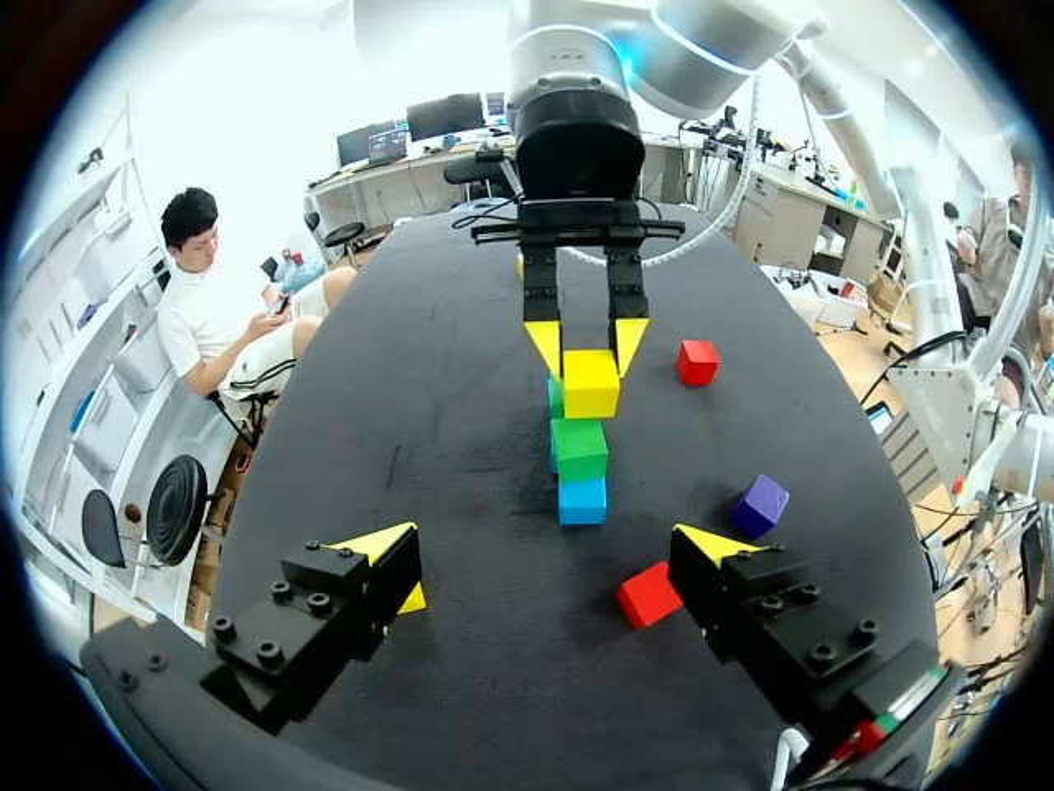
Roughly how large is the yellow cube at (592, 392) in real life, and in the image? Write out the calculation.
Physical span ~ 4.0 cm
Opposite edges: (592, 350), (592, 417)
Span in the image = 417 - 350 = 67 px
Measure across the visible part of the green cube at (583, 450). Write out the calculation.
Physical span ~ 3.0 cm
Opposite edges: (555, 450), (606, 450)
Span in the image = 606 - 555 = 51 px
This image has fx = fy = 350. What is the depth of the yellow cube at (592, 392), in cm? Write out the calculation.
Distance = focal length * physical span / span in the image = 350 * 4.0 / 67 = 20.9 cm
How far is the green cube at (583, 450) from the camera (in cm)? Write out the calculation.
Distance = focal length * physical span / span in the image = 350 * 3.0 / 51 = 20.6 cm
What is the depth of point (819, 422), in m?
0.269
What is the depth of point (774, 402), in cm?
29.0
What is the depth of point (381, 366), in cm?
34.9
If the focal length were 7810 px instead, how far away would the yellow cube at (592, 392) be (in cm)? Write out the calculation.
Distance = focal length * physical span / span in the image = 7810 * 4.0 / 67 = 466.3 cm
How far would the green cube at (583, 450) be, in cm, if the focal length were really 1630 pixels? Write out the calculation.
Distance = focal length * physical span / span in the image = 1630 * 3.0 / 51 = 95.9 cm
